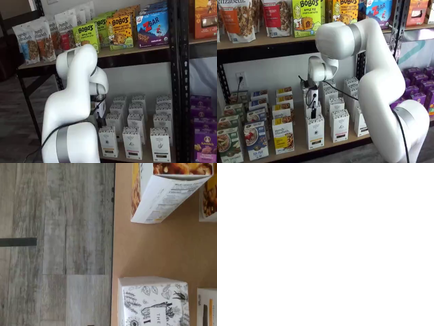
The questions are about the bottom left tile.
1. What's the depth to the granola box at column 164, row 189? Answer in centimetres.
22.4 centimetres
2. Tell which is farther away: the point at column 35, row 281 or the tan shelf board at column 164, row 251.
the point at column 35, row 281
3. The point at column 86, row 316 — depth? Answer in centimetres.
44.8 centimetres
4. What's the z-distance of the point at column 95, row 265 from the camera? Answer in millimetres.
462 millimetres
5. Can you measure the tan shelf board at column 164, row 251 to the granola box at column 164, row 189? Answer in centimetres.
18.4 centimetres
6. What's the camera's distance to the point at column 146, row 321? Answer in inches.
7.8 inches
